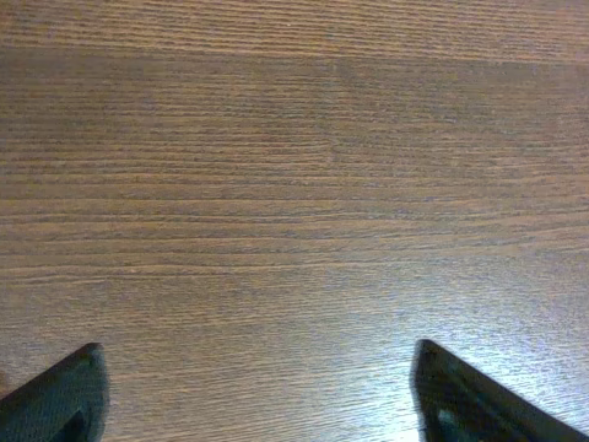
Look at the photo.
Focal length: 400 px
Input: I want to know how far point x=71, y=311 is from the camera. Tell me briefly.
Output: The distance between the lens and point x=71, y=311 is 0.171 meters.
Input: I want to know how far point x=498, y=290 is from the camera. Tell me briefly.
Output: The distance between the lens and point x=498, y=290 is 0.227 meters.
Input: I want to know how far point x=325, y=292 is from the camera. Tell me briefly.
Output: The distance between the lens and point x=325, y=292 is 0.202 meters.
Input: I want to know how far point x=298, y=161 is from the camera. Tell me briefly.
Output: The distance between the lens and point x=298, y=161 is 0.197 meters.
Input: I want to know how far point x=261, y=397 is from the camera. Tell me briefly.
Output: The distance between the lens and point x=261, y=397 is 0.194 meters.
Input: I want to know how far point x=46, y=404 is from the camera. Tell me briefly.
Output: The distance between the lens and point x=46, y=404 is 0.067 meters.
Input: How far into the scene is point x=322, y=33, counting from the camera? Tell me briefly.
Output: Point x=322, y=33 has a depth from the camera of 0.200 meters.
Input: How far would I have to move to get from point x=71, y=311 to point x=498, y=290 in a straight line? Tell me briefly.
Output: Measured point to point, point x=71, y=311 and point x=498, y=290 are 0.219 meters apart.
